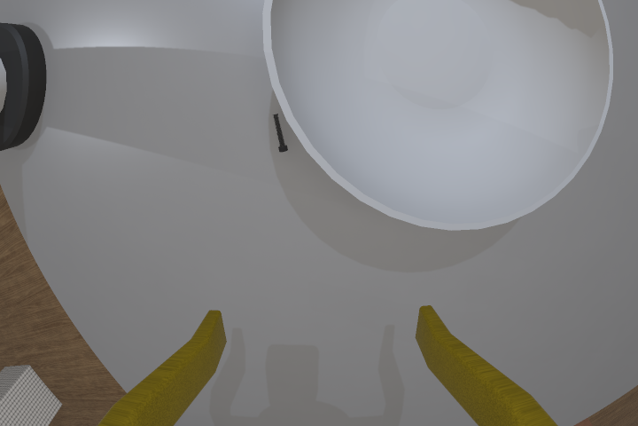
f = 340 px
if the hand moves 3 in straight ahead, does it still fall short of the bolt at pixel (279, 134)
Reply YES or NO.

NO.

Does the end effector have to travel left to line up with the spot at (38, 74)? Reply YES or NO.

YES.

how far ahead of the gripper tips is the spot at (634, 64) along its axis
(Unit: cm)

4.0 cm.

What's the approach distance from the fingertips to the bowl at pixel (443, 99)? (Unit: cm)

4.2 cm.

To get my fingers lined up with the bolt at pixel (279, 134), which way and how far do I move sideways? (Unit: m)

Left by 0.020 m.

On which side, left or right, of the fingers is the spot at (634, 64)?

Right.

